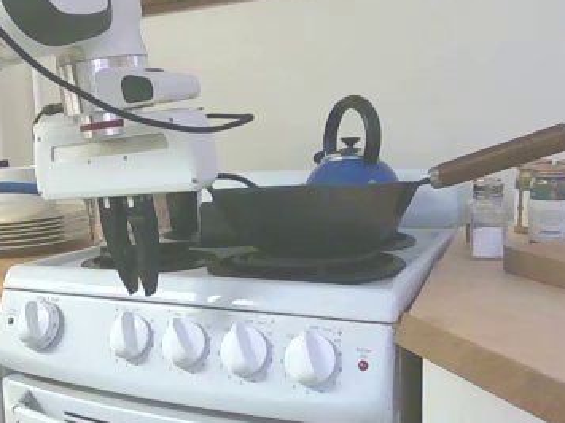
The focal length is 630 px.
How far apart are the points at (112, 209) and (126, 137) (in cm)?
7.5
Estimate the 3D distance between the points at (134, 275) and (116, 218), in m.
0.061
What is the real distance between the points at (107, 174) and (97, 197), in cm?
3.3
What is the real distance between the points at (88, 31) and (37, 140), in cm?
16.2
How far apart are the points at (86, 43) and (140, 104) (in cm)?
6.9
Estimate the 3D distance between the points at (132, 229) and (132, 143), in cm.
8.3
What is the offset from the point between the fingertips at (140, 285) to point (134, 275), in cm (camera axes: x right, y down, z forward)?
-0.6, -0.9, 0.0
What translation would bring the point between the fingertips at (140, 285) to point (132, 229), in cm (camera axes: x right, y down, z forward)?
-0.5, -5.6, -2.4
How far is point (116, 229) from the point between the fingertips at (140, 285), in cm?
6.1
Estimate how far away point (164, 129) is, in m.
0.550
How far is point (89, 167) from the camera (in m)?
0.604
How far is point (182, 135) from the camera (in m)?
0.536
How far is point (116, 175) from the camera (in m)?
0.589
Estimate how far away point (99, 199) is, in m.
0.615
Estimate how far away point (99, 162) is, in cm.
59.7
